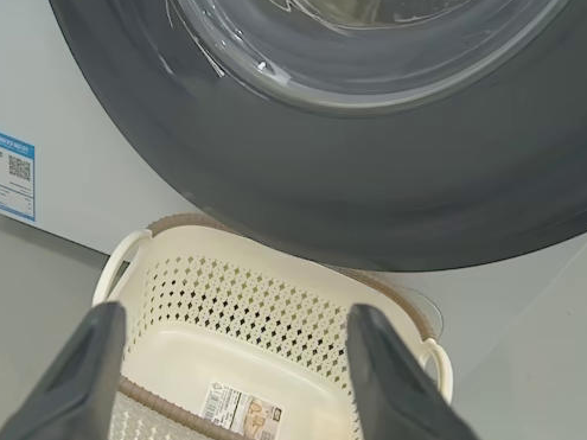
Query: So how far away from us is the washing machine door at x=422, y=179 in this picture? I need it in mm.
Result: 456 mm.
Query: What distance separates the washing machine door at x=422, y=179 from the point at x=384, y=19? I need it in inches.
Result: 5.2 in.
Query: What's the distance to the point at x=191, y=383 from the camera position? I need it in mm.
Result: 580 mm.
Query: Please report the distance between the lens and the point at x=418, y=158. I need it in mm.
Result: 451 mm.
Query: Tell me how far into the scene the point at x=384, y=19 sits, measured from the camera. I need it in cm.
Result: 47.2 cm.
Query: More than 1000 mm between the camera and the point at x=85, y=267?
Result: No.
